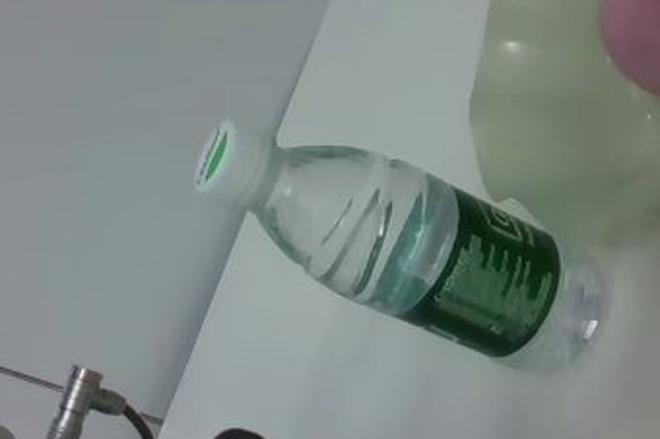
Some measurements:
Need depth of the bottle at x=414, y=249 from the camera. 0.451 metres
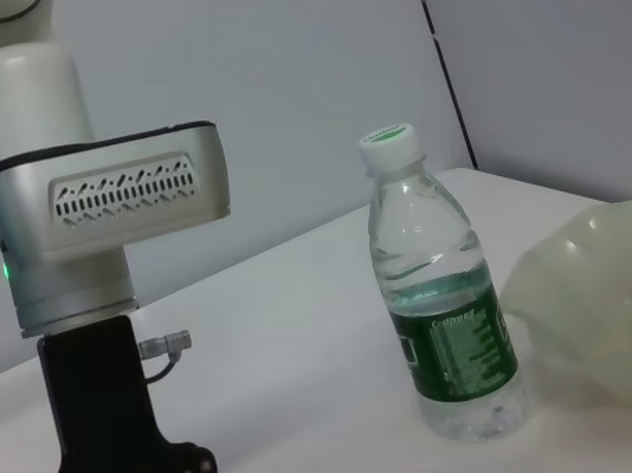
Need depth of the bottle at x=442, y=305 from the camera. 0.444 metres
